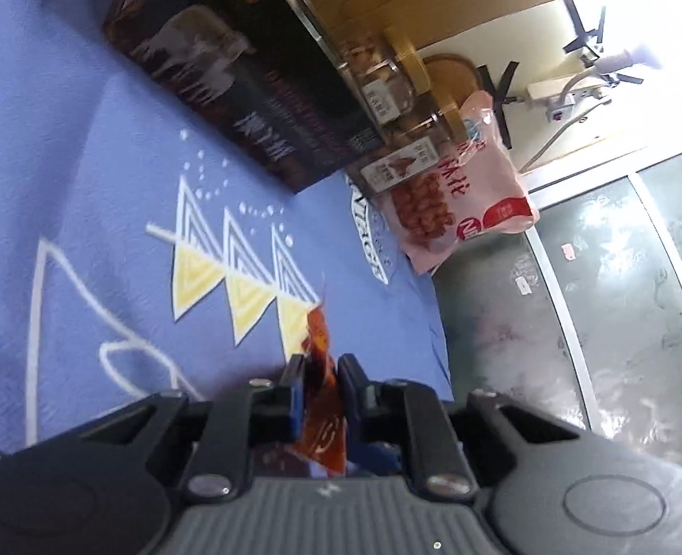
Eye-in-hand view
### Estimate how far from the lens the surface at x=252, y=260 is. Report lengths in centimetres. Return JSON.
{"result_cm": 21.5}

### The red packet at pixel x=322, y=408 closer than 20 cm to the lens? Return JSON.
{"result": true}

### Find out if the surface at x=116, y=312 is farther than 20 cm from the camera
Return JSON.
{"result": false}

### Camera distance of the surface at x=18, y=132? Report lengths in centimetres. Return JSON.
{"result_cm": 9.3}

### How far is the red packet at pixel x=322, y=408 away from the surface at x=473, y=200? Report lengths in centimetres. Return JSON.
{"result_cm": 50.1}

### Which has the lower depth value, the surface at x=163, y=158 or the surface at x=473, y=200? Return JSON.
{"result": "surface at x=163, y=158"}

